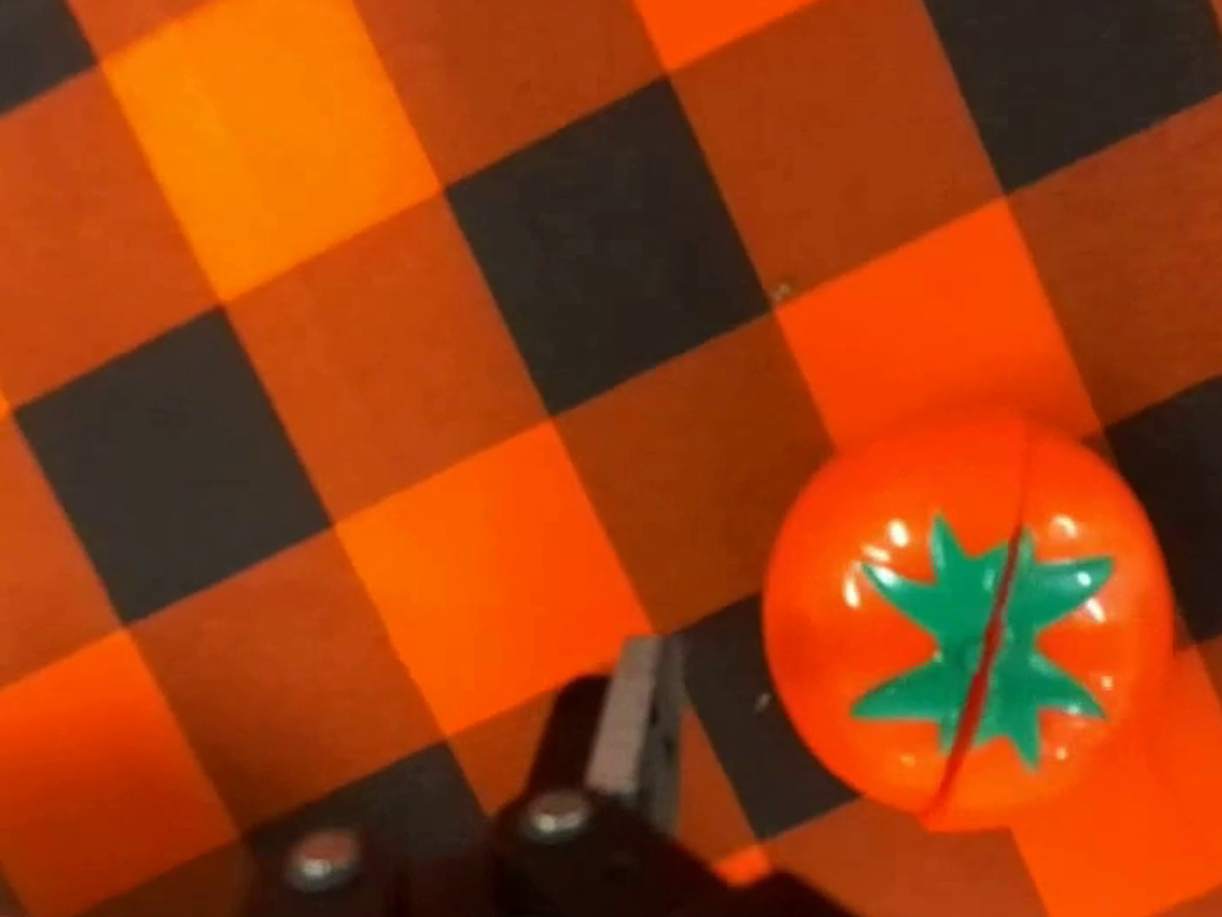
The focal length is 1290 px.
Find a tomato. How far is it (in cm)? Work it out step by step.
Location: (966, 617)
Endpoints: (774, 686), (1159, 558)
Size in pixels = √((1159 - 774)² + (686 - 558)²) = 406 px
True size ≈ 6.0 cm
Distance from the camera = focal length × true size / size in pixels = 1290 × 6.0 / 406 = 19.1 cm
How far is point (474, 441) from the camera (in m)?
0.222
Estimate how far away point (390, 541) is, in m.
0.225
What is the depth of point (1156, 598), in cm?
18.9
